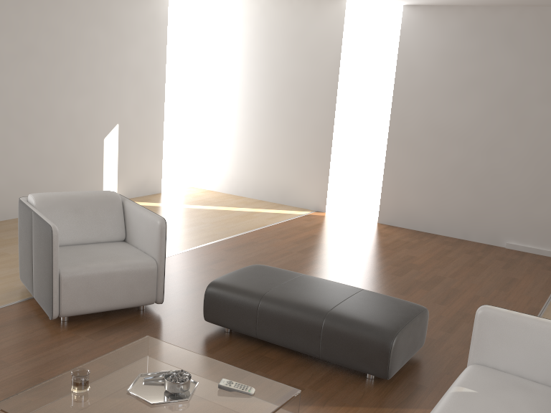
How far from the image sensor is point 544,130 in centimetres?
662

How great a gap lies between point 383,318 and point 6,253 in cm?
340

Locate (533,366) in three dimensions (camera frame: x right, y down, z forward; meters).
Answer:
(1.18, 0.73, 2.91)

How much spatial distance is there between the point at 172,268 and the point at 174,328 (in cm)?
127

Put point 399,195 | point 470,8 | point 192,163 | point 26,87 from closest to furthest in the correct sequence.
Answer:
point 26,87 < point 470,8 < point 399,195 < point 192,163

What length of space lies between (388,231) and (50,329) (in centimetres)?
432

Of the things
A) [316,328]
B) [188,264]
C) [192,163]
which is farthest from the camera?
[192,163]

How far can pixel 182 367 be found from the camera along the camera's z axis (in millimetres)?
2915

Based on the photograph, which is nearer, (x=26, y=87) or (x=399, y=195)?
(x=26, y=87)

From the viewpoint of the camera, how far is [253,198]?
28.2 feet

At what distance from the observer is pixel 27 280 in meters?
4.38

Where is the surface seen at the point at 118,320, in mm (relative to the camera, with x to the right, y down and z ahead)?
(-1034, 751, 4143)

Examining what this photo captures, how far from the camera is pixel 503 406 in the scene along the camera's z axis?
8.62 feet

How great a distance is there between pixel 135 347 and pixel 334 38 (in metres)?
5.51

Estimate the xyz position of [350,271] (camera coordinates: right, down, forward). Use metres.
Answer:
(0.67, 0.58, 5.65)

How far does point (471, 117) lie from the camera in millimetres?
6980

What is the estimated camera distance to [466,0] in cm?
644

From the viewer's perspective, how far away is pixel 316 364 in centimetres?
374

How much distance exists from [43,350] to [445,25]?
5.41 meters

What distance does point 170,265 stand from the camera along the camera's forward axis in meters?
5.39

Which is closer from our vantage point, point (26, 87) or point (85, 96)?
point (26, 87)

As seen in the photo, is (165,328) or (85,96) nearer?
(165,328)

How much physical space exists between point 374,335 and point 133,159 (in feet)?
16.9
